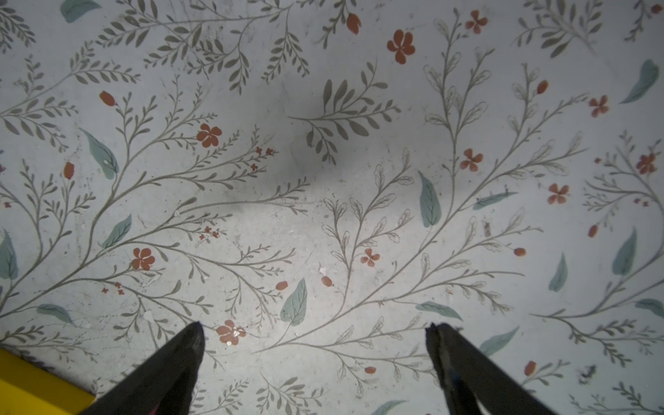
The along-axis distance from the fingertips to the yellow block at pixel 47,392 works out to 2.2cm.
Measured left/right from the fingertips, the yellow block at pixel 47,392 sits 18.4cm left.
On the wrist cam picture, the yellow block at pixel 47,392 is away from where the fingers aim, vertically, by 8.7cm down.
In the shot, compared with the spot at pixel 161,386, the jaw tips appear higher.
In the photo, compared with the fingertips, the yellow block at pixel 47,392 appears lower.
